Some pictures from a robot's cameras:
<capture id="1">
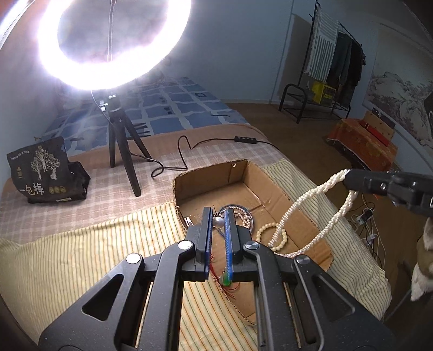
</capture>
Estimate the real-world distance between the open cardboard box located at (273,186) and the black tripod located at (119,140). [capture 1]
Approx. 0.304 m.
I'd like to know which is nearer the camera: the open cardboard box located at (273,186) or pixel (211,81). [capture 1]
The open cardboard box located at (273,186).
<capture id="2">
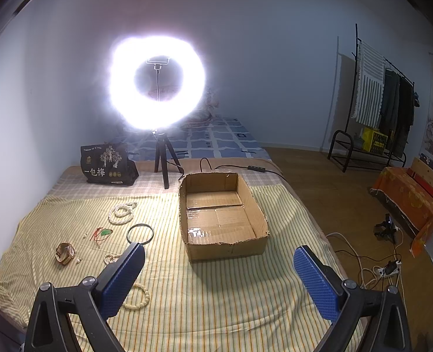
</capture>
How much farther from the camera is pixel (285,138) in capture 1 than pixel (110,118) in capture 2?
0.224 m.
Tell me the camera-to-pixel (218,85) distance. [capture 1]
Approx. 1.612 m.
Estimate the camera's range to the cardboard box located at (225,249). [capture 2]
Approx. 0.314 m.
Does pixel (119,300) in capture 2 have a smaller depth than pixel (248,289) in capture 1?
Yes.
